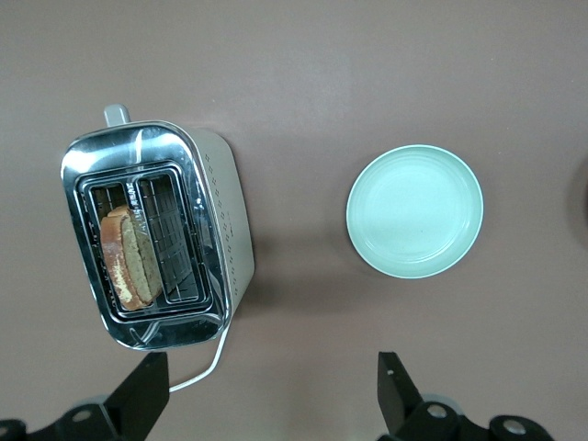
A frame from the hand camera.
[request] In the wrist camera image, does the pale green plate at <415, 204> need to be moved right or left to be at the toaster?
[reply] left
[request] The toaster is fixed in place. Closer to the camera or farther from it: which way does the pale green plate at <415, 204> have to go to reach it?
[reply] closer
[request] Retreating from the pale green plate at <415, 204>: gripper down or up in the image?
[reply] down
